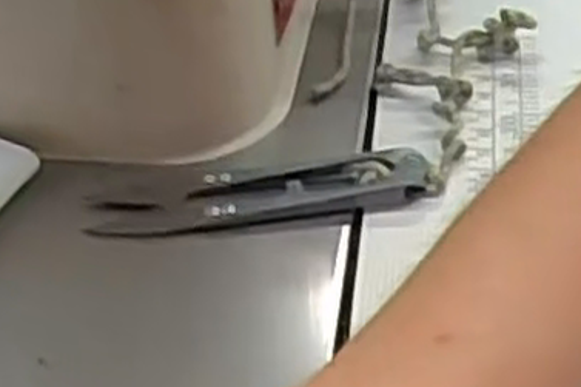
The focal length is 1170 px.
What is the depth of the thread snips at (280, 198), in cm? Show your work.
Edge pixels: (84, 229), (434, 171)
Real size ≈ 10.8 cm
Size in the image = sqrt((434 - 84)^2 + (229 - 171)^2) = 355 px
Distance from the camera = focal length * real size / size in the image = 1170 * 10.8 / 355 = 35.6 cm
